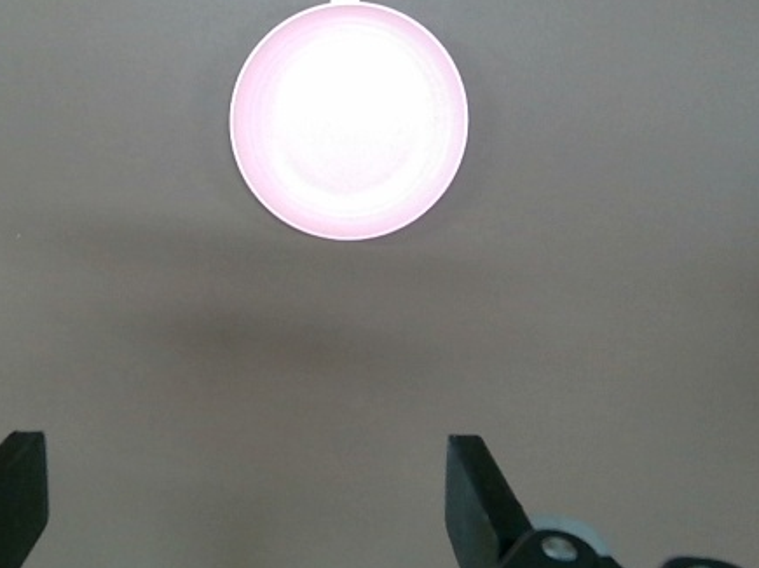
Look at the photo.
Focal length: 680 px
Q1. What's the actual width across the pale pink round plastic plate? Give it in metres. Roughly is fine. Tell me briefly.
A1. My estimate is 0.20 m.

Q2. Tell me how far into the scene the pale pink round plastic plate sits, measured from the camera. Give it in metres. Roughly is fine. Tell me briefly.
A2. That's 0.58 m.

